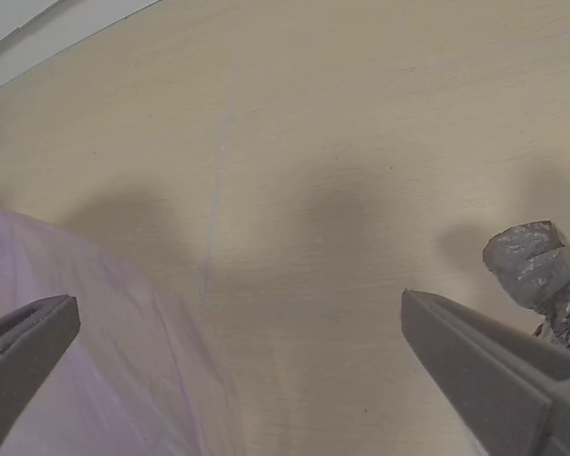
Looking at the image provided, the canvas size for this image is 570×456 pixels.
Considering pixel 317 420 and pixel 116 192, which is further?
pixel 116 192

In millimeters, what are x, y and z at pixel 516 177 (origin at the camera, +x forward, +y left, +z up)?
(190, -134, 22)

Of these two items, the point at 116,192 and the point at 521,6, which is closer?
the point at 521,6

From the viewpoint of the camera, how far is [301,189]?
0.792 feet

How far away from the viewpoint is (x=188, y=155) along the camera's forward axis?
0.954 feet

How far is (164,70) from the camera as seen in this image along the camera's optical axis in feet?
1.137

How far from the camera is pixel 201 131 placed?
0.295 metres

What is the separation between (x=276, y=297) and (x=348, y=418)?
0.080 metres

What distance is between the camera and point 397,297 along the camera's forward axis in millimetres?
201

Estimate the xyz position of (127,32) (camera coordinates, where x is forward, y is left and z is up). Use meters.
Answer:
(0.419, 0.224, 0.271)

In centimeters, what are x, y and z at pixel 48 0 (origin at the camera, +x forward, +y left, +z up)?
(38.3, 35.8, 32.6)

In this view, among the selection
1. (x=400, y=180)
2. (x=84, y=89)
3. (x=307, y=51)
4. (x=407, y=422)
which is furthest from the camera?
(x=84, y=89)

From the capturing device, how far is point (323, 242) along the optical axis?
0.739 ft

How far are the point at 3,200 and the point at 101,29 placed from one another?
31.2 centimetres

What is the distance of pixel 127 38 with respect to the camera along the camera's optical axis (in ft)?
1.353

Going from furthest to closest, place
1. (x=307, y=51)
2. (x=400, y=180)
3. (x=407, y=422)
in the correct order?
(x=307, y=51)
(x=400, y=180)
(x=407, y=422)

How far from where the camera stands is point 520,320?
173 millimetres

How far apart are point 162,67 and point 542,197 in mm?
368

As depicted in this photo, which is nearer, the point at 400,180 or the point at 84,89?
the point at 400,180

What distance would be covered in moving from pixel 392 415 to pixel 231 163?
19.8cm

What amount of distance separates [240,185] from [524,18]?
0.248 meters

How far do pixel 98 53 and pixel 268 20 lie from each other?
0.294 metres

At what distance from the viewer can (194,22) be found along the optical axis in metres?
0.358
